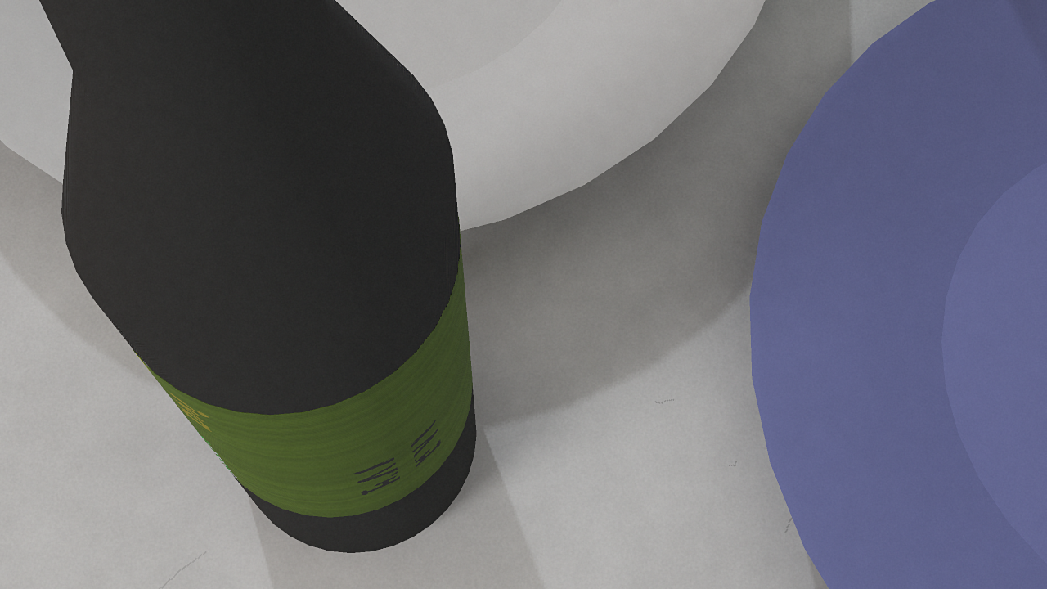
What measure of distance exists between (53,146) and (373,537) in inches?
5.11

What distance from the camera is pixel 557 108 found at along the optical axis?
347 millimetres

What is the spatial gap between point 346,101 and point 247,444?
0.09m

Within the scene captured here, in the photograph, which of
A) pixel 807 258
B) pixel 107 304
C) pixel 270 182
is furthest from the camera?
pixel 807 258

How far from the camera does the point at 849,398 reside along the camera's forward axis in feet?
1.05

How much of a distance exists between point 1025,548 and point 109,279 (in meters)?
0.23

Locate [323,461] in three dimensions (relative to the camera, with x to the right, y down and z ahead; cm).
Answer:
(-3.7, 3.1, 23.7)

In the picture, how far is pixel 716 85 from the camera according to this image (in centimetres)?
36.6

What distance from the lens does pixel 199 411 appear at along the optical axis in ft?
0.72

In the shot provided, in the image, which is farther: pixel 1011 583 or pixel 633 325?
pixel 633 325

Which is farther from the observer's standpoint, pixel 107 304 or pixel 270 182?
pixel 107 304

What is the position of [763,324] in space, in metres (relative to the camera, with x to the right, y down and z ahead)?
(0.059, 0.007, 0.320)

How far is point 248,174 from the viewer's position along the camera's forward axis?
0.16 m

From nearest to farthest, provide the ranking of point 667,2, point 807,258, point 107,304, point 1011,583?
1. point 107,304
2. point 1011,583
3. point 807,258
4. point 667,2

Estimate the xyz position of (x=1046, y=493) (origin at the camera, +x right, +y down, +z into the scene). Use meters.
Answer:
(0.128, 0.049, 0.319)

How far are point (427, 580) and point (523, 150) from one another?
0.11m

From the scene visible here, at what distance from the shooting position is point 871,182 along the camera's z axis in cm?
34.1

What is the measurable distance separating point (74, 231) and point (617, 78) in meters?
0.19

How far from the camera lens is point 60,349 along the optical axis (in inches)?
13.18

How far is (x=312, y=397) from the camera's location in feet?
0.67

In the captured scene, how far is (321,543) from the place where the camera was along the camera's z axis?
309 mm

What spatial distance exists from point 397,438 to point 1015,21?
0.726 feet
